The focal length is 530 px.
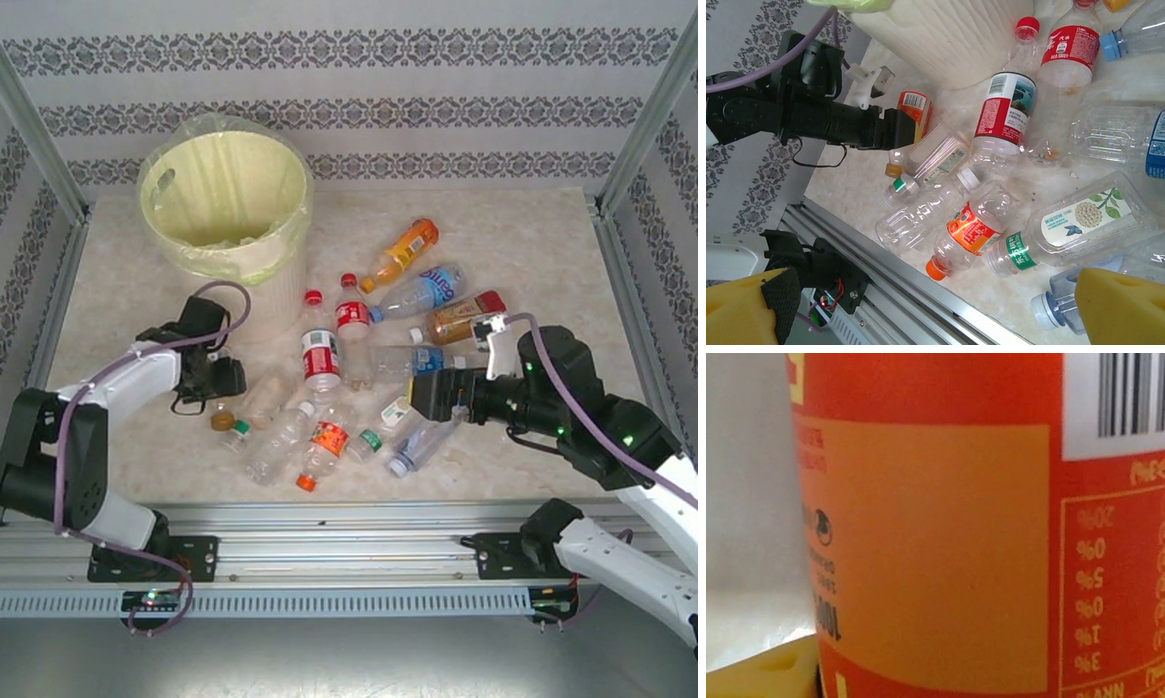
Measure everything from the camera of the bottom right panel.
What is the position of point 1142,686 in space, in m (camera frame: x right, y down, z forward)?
(0.024, 0.019, 0.061)

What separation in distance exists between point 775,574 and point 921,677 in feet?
0.22

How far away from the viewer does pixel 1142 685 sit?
61mm

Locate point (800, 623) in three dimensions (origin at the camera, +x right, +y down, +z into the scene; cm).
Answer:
(-2.8, 2.1, 12.1)

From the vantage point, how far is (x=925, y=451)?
2.07 inches

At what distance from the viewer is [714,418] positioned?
4.30 inches

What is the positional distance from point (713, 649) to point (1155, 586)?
9.9 cm

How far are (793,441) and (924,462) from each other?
6.4cm

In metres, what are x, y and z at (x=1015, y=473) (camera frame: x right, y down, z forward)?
(0.008, -0.005, 0.051)

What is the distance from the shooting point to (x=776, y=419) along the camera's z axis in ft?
0.36

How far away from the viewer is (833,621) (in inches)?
2.67

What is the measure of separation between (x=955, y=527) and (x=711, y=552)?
8.0 centimetres

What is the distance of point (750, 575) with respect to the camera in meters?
0.12

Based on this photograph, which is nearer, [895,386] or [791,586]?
[895,386]

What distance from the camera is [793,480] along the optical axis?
0.11 m

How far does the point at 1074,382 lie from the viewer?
0.161 feet

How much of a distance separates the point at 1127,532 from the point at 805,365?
39mm

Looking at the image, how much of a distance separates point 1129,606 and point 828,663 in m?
0.04

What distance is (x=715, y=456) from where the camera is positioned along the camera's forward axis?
0.11 m

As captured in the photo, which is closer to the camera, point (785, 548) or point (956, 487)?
point (956, 487)

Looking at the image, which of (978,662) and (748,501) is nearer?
(978,662)
